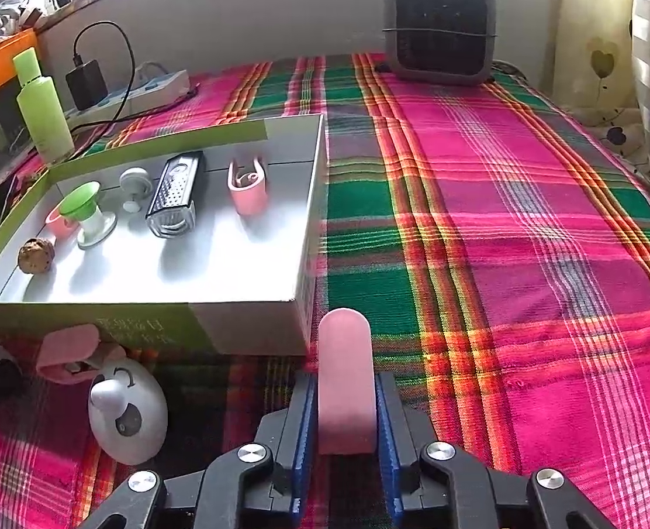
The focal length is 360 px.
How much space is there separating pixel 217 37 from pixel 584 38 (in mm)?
606

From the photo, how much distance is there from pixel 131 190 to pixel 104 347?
0.124 meters

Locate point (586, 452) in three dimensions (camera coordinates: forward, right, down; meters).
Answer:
(0.093, 0.097, 0.067)

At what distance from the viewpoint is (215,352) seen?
136mm

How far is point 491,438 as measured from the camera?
0.347 ft

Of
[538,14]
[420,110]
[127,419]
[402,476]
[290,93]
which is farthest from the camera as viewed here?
[538,14]

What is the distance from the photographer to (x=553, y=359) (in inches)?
4.81

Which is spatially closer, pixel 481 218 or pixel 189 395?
pixel 189 395

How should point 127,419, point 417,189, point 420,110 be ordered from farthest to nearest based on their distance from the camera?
1. point 420,110
2. point 417,189
3. point 127,419

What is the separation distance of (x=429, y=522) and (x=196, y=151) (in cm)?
23.5

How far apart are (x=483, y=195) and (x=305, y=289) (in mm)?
134

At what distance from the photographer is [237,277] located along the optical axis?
17.0 centimetres

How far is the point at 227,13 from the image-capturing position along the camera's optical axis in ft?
1.538

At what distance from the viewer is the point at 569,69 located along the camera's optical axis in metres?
0.446

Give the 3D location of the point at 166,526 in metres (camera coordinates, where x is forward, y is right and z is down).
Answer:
(0.058, -0.036, 0.056)

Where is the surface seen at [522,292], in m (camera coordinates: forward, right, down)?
(0.147, 0.090, 0.012)

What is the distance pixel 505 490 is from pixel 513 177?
8.07 inches

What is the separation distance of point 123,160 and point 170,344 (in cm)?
17.4

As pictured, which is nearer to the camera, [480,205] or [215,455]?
[215,455]

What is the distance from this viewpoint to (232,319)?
0.119 m

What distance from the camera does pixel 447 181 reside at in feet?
0.693

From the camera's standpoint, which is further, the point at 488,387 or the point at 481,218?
the point at 481,218

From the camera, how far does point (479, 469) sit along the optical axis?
0.066 meters
